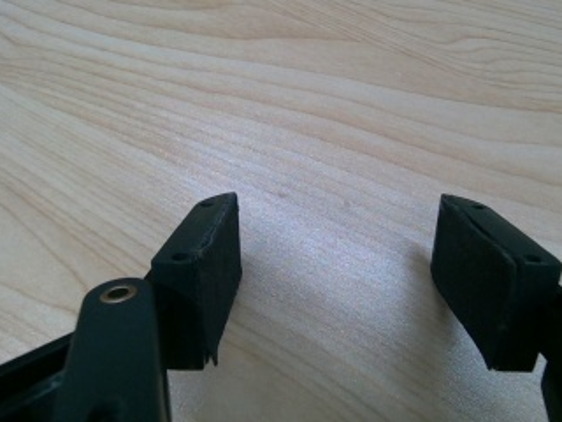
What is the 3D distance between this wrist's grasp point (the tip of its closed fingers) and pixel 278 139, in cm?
4.0

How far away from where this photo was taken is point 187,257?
2.68 inches

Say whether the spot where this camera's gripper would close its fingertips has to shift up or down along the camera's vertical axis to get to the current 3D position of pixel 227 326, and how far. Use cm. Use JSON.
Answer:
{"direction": "down", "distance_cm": 2.4}

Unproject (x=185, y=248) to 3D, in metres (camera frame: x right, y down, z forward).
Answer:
(-0.017, 0.007, 0.070)

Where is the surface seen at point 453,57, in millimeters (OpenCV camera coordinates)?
(69, -61, 147)

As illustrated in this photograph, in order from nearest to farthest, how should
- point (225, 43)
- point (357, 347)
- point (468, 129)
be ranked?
point (357, 347) < point (468, 129) < point (225, 43)

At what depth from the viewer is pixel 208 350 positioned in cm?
7.0

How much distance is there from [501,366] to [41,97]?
0.167m

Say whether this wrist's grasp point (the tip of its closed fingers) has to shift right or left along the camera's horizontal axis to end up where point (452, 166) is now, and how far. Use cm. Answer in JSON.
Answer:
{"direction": "right", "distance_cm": 4.0}

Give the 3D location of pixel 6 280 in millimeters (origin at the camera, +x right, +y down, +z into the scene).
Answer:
(-76, 19, 111)

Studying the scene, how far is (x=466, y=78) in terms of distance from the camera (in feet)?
0.461

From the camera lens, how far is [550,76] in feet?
0.457

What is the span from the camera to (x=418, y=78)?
0.465 ft

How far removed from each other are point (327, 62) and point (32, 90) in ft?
0.366

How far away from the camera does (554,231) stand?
0.354 ft

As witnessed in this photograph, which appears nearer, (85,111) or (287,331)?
(287,331)

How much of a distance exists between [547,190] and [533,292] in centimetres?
7.0

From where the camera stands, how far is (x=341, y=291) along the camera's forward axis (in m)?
0.103

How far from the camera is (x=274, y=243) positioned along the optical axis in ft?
0.365

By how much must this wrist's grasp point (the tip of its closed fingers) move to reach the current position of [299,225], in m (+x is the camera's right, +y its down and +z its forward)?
(-0.011, -0.002, 0.002)

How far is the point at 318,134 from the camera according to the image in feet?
0.428

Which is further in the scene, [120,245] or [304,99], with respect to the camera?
[304,99]

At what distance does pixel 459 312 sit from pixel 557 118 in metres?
0.094

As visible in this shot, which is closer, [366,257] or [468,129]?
[366,257]

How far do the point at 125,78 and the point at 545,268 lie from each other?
0.487 ft

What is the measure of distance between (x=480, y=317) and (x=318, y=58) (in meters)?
0.115

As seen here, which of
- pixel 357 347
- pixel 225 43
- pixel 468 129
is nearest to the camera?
pixel 357 347
